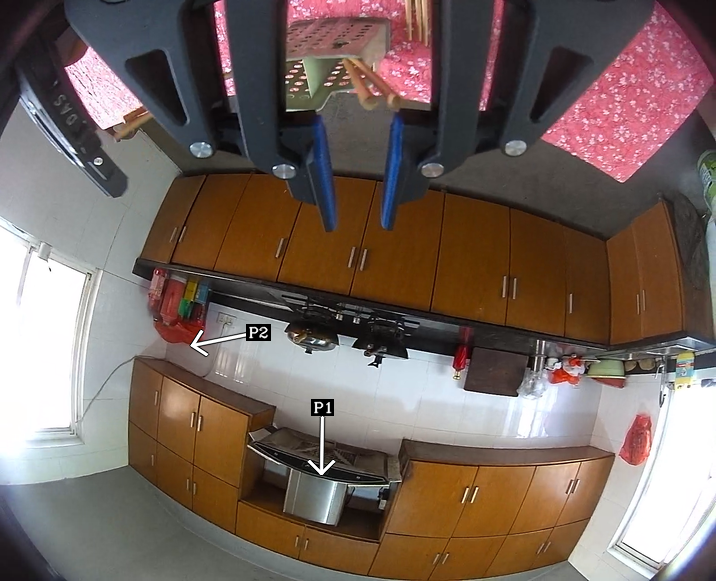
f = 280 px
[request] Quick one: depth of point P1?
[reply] Approximately 1.15m
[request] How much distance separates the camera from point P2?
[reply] Approximately 1.86m
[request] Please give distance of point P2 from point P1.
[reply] Approximately 1.42m
